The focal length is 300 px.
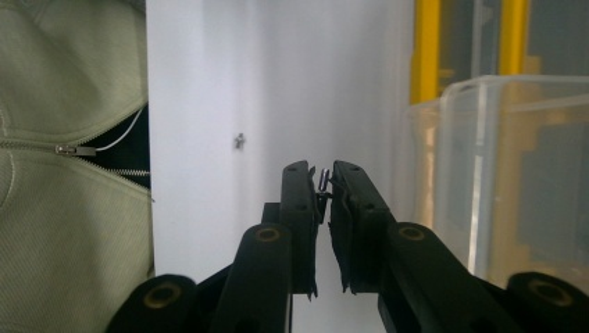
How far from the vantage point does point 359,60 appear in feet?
0.96

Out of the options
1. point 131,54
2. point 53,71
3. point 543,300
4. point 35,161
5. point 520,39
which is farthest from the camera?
point 131,54

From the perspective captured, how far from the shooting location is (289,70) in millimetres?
286

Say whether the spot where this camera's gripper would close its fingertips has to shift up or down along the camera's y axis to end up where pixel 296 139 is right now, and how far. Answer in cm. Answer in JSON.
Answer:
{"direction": "up", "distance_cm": 3.5}

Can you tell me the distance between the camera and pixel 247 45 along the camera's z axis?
28.1 cm

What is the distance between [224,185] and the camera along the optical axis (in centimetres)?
29.1

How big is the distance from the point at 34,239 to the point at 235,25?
25.1 cm

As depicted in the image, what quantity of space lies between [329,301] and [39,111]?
0.32 metres

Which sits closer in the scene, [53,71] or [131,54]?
[53,71]

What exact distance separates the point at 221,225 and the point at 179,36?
0.18 meters

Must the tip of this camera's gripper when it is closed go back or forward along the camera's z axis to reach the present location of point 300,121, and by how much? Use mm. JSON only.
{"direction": "forward", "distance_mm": 180}

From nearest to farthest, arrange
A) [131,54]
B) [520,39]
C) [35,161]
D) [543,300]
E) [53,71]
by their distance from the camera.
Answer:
1. [543,300]
2. [520,39]
3. [35,161]
4. [53,71]
5. [131,54]

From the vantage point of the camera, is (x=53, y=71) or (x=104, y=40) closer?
(x=53, y=71)

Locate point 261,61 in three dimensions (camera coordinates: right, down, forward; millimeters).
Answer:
(-30, -100, 283)

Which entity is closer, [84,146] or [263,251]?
[263,251]

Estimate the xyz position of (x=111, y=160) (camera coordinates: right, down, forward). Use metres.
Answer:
(-0.182, -0.007, 0.301)

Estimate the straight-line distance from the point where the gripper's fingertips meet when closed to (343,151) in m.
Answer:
0.19

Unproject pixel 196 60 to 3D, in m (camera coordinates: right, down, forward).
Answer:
(-0.090, -0.099, 0.278)

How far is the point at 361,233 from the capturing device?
7.9 centimetres

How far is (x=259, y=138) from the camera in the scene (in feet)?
0.95

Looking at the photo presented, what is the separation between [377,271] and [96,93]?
0.34 metres

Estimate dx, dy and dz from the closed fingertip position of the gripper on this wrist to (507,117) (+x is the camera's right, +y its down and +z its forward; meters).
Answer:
(0.124, -0.039, 0.073)

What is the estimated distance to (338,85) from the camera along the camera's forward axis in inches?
11.50

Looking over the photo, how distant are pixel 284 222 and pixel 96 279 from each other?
303 mm

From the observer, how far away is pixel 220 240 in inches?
11.64

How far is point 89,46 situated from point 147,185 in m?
0.17

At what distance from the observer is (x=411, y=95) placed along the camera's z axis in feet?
0.97
